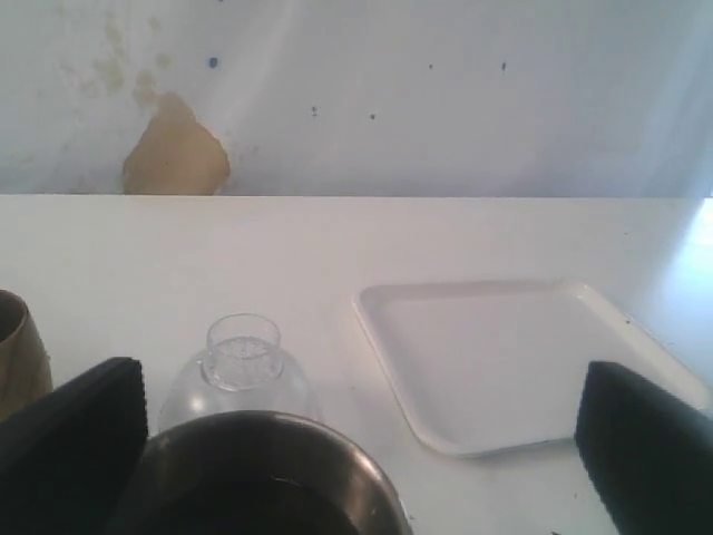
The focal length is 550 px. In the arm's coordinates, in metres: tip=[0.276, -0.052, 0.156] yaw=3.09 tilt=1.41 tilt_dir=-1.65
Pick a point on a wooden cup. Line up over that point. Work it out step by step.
Wooden cup: at (17, 351)
Going straight down, the gripper lands: below the picture
Error right in the picture ~ -0.151 m
Error up in the picture ~ 0.120 m
Picture right, in the arm's axes = (cos(yaw), sin(yaw)) = (cos(3.09), sin(3.09)) = (-0.999, 0.052)
Picture up, in the arm's axes = (-sin(yaw), cos(yaw)) = (-0.052, -0.999)
Move = error right * picture right + error up * picture up = -0.151 * (-0.999, 0.052) + 0.120 * (-0.052, -0.999) = (0.145, -0.128) m
Target = tip + move = (0.276, -0.052) + (0.145, -0.128) = (0.421, -0.180) m
Distance to move = sqrt(0.145**2 + (-0.128)**2) = 0.193 m
Lined up to begin with (within 0.02 m)? 0.193 >= 0.02, so no
